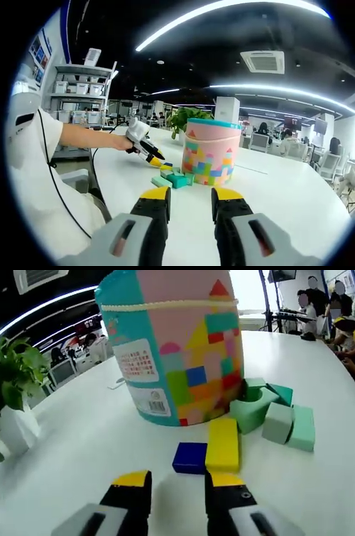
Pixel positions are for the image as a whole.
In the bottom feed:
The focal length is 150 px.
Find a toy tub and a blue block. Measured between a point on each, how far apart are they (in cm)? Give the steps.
Toy tub: pixel (175, 340), depth ~ 13.1 cm
Blue block: pixel (188, 458), depth ~ 13.3 cm
Offset across the image ~ 11.1 cm
Depth offset = 13.3 - 13.1 = 0.2 cm
Distance = sqrt(offset across the image**2 + depth offset**2) = sqrt(11.1**2 + 0.2**2) = 11.1 cm
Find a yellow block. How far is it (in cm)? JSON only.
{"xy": [222, 443], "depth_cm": 13.6}
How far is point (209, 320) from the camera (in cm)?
12.5
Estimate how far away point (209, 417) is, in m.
0.184
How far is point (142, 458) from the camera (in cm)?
16.4
